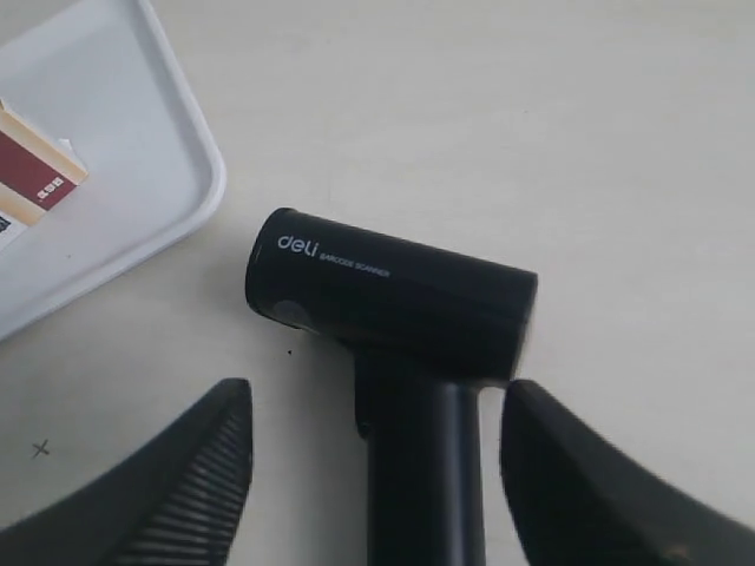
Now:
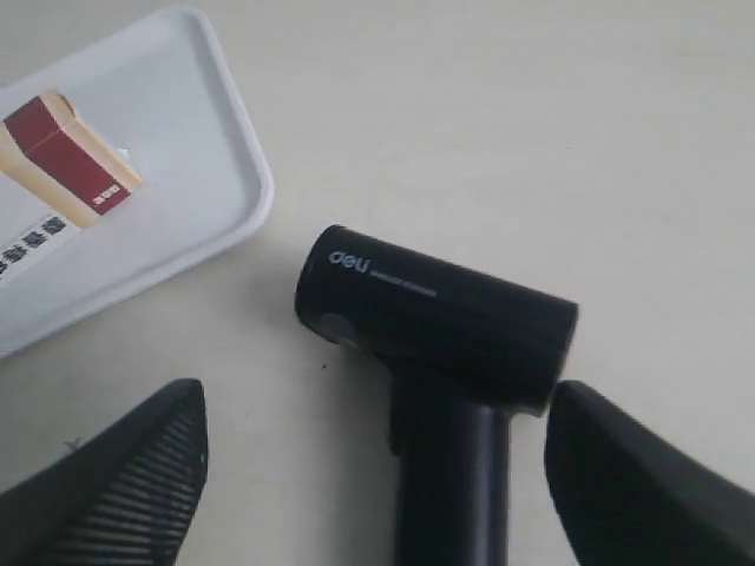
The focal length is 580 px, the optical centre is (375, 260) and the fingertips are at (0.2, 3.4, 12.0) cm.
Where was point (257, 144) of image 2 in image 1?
[206, 127]
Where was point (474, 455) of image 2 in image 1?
[443, 436]
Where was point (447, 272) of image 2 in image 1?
[400, 251]
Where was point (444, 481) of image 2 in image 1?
[413, 464]
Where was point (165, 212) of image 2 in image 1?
[114, 203]
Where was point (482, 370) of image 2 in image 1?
[444, 348]
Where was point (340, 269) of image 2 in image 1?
[289, 254]
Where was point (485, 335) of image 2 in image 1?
[443, 312]
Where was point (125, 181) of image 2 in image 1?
[69, 173]
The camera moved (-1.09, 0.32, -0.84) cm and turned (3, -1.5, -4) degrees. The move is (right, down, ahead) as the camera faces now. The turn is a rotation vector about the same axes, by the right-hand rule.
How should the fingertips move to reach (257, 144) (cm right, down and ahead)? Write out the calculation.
In image 1: (206, 127)
Lens distortion: small
With the camera's turn undone = (206, 127) rotated by (-3, 1.5, 4) degrees = (233, 149)
Shift in x = 233 − 257 = -24 px
Pixels from centre = 233 − 375 = -142 px
Depth = (focal length × move right − pixels from centre × move ahead) ÷ shift = (580 × (-1.09) − (-142) × (-0.84)) ÷ (-24) = (-632.2 − 119.28) ÷ (-24) = -751.48 ÷ (-24) = 31.3 cm
Right of the camera = (x − centre x) × depth ÷ focal length = (257 − 375) × 31.3 ÷ 580 = -6.4 cm
Down from the camera = (y − centre y) × depth ÷ focal length = (144 − 260) × 31.3 ÷ 580 = -6.3 cm
From the fingertips = (right, down, depth) − fingertips = (-6.4, -6.3, 31.3) − (0.2, 3.4, 12.0) = (-6.6, -9.7, 19.3) cm
Between the fingers? no
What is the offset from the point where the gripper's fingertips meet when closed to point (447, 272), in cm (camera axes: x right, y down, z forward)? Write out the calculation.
In image 1: (400, 251)
Lens distortion: small
With the camera's turn undone = (400, 251) rotated by (-3, 1.5, 4) degrees = (415, 284)
Shift in x = 415 − 447 = -32 px
Pixels from centre = 415 − 375 = 40 px
Depth = (focal length × move right − pixels from centre × move ahead) ÷ shift = (580 × (-1.09) − 40 × (-0.84)) ÷ (-32) = (-632.2 − (-33.6)) ÷ (-32) = -598.6 ÷ (-32) = 18.7 cm
Right of the camera = (x − centre x) × depth ÷ focal length = (447 − 375) × 18.7 ÷ 580 = 2.3 cm
Down from the camera = (y − centre y) × depth ÷ focal length = (272 − 260) × 18.7 ÷ 580 = 0.4 cm
From the fingertips = (right, down, depth) − fingertips = (2.3, 0.4, 18.7) − (0.2, 3.4, 12.0) = (2.1, -3.0, 6.7) cm
Between the fingers? no
